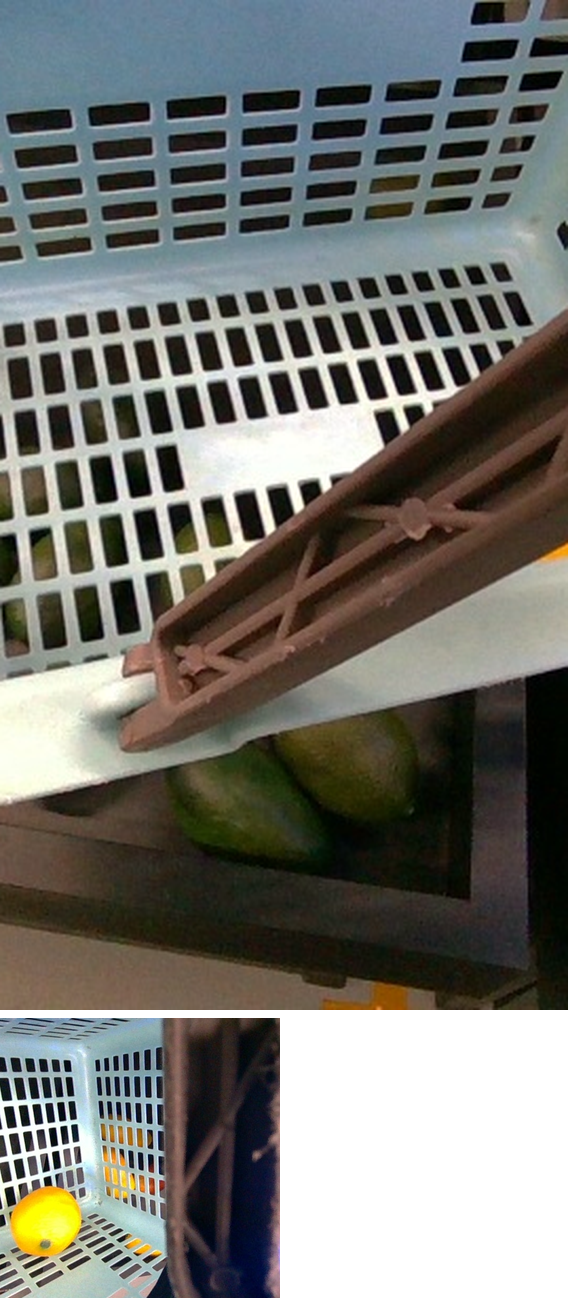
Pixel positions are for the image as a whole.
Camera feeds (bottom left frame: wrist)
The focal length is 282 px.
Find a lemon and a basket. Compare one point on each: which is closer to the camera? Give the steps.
Lemon: at (46, 1220), depth ≈ 26.3 cm
Basket: at (41, 1096), depth ≈ 29.1 cm
Comparison: 26.3 < 29.1
Answer: lemon
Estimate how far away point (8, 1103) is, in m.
0.270
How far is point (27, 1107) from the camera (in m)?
0.284
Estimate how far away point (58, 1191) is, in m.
0.283
